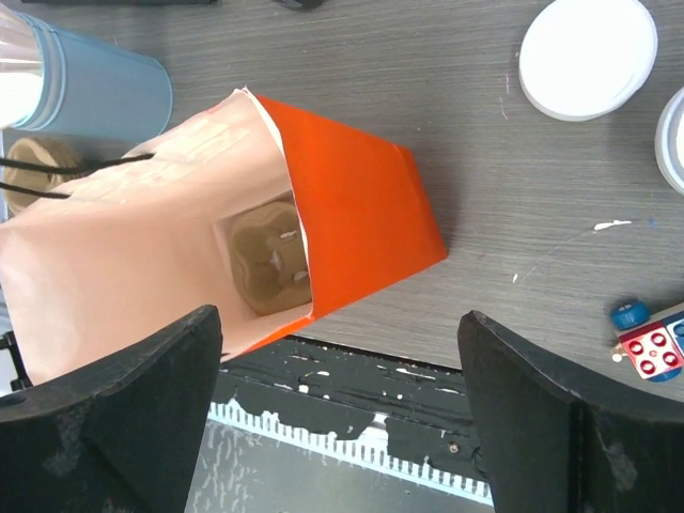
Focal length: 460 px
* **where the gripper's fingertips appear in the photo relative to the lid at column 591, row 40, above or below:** Below
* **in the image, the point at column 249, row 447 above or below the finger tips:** Below
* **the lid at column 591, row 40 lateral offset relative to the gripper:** Right by 7.4 inches
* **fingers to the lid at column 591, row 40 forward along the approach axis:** 10.6 inches
